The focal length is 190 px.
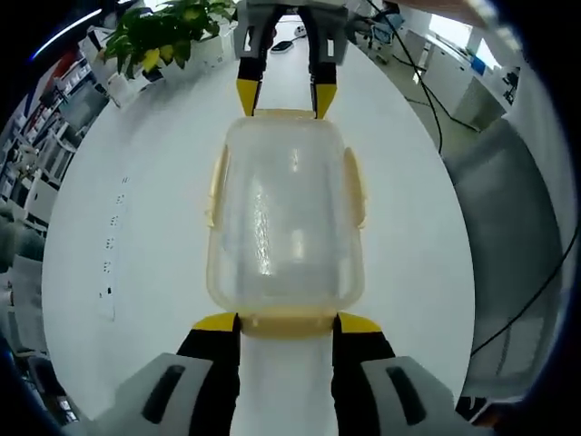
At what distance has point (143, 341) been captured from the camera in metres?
0.178

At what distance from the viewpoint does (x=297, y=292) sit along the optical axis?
15.3cm

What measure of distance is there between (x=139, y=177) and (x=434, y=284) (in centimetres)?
50.4

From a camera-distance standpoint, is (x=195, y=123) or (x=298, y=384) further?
(x=195, y=123)

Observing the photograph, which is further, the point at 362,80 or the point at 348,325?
the point at 362,80

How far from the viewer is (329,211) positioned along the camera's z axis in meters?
0.176

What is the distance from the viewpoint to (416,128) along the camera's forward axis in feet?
0.921

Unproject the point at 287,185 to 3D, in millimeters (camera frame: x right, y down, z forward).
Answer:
(-1, -38, 182)

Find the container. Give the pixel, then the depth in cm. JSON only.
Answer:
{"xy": [285, 219], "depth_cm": 17.2}

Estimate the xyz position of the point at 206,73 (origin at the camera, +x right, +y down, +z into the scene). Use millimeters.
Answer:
(-239, -445, 392)

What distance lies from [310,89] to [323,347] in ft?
1.434

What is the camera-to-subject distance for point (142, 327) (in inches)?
7.29

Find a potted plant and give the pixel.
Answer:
[164, 36]

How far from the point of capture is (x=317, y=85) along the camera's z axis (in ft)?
0.471

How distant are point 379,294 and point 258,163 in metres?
0.197

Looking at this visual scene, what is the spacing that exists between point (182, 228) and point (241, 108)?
0.799 feet

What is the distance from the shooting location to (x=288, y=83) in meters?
0.335

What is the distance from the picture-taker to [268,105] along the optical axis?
0.306 meters

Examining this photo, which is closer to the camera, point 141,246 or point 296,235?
point 296,235

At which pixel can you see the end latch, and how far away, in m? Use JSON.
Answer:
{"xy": [287, 322], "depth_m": 0.105}
